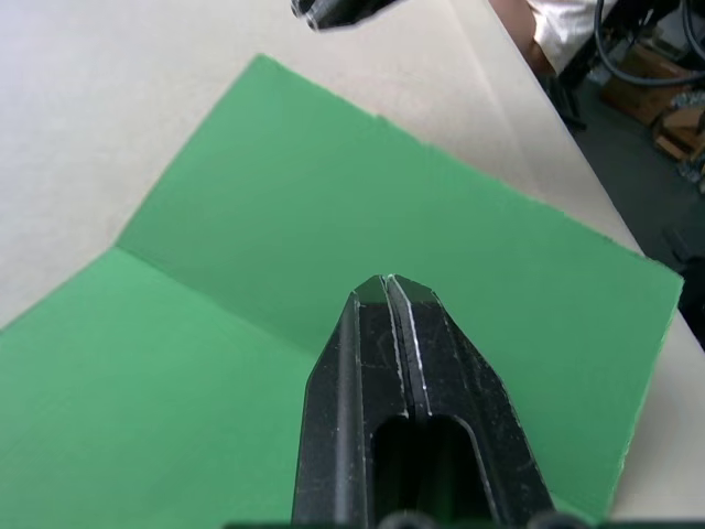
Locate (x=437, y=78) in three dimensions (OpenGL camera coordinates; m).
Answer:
(0.053, 0.114, -0.266)

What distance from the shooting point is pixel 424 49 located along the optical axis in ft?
0.93

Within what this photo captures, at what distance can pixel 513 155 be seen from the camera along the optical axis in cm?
23.9

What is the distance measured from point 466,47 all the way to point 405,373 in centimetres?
29.8

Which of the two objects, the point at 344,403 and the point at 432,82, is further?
the point at 432,82

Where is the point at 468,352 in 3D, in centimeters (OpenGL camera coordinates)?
(1.9, -1.4, -6.9)

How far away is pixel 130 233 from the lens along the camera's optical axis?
12.7 centimetres

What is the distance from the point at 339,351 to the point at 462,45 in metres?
0.29

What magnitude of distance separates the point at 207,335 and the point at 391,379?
0.216 feet

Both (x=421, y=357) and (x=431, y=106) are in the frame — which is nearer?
(x=421, y=357)

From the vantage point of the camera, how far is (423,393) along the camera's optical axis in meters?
0.06

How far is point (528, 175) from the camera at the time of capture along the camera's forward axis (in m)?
0.23

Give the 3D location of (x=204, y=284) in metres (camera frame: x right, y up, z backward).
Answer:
(-0.040, -0.006, -0.117)

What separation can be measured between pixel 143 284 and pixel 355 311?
0.08 meters

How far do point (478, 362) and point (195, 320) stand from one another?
0.247 ft

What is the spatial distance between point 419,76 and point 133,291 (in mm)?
212

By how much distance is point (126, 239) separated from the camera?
0.413 ft

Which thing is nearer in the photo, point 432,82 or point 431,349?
point 431,349

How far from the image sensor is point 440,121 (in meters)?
0.24

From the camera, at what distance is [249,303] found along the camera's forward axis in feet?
0.38

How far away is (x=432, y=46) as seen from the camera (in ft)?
0.94
